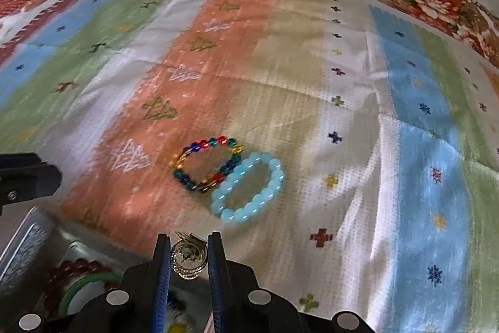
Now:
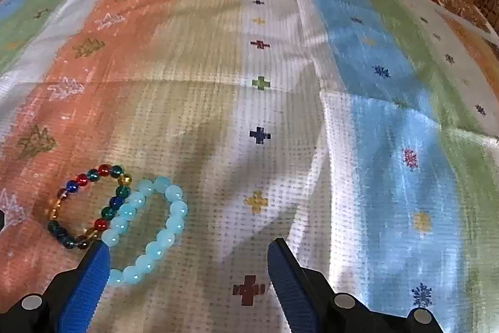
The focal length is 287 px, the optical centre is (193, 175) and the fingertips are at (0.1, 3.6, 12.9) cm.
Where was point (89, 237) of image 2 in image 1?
[209, 185]
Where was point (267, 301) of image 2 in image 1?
[334, 246]
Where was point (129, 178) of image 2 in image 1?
[241, 150]
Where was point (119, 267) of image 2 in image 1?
[231, 208]
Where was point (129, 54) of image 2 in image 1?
[238, 58]
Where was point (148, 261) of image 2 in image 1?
[253, 208]
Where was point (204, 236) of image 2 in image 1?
[293, 197]
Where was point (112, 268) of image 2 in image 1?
[225, 209]
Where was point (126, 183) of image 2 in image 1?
[238, 152]
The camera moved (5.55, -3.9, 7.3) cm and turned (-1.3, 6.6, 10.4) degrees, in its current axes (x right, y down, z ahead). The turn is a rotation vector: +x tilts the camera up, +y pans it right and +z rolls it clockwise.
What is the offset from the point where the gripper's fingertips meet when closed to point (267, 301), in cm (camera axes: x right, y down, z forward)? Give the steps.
In image 1: (334, 246)
Lens distortion: too large to triangulate
Estimated depth ~ 15.2 cm
Right of the camera ~ 4.3 cm
Down from the camera ~ 7.4 cm
Offset = (right, down, depth) - fingertips = (4.3, 7.4, 15.2) - (0.1, 3.6, 12.9) = (4.2, 3.8, 2.3) cm
Between the fingers? no
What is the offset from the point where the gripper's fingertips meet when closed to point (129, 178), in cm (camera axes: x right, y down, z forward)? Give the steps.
In image 1: (241, 150)
Lens distortion: small
Without the rotation = (241, 150) rotated by (1.3, -6.6, -10.4) degrees = (202, 139)
Parallax in x = 202 - 129 = 73 px
Pixels from centre = 202 - 193 = 9 px
Depth = (focal length * move right - pixels from centre * move ahead) / parallax = (287 * 5.55 - 9 * 7.3) / 73 = (1592.85 - 65.7) / 73 = 1527.15 / 73 = 20.9 cm
Right of the camera = (x - centre x) * depth / focal length = (129 - 193) * 20.9 / 287 = -4.7 cm
Down from the camera = (y - centre y) * depth / focal length = (178 - 175) * 20.9 / 287 = 0.2 cm
Offset = (right, down, depth) - fingertips = (-4.7, 0.2, 20.9) - (0.1, 3.6, 12.9) = (-4.8, -3.4, 8.0) cm
Between the fingers? no
